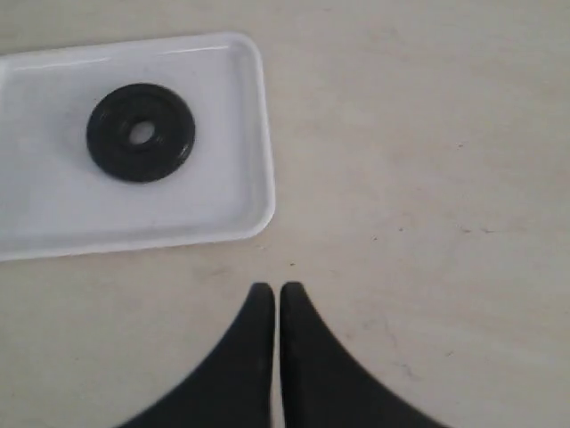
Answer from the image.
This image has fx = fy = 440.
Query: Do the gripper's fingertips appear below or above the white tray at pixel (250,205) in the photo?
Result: below
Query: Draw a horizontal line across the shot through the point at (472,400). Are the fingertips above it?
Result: yes
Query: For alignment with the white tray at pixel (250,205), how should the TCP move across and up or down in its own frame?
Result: left: 2.4 centimeters, then down: 6.2 centimeters
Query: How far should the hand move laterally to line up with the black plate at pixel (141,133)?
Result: left: 12.0 centimeters
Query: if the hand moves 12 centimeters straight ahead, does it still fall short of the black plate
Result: yes
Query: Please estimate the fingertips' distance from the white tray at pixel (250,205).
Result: 24.4 centimeters
